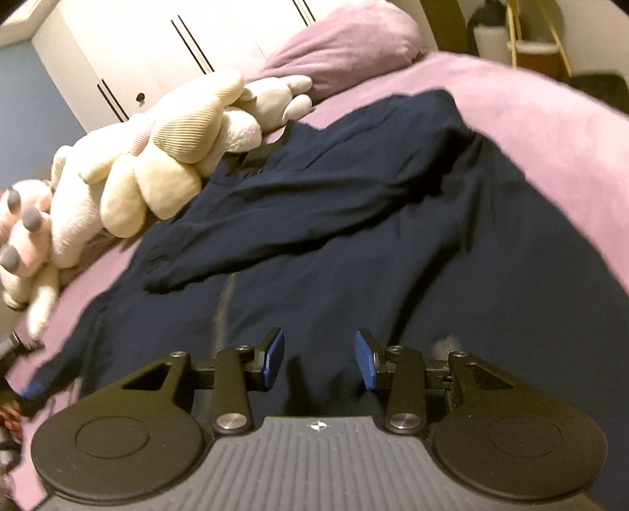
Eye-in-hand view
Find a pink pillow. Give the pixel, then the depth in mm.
(346, 47), 609 millimetres
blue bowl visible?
No
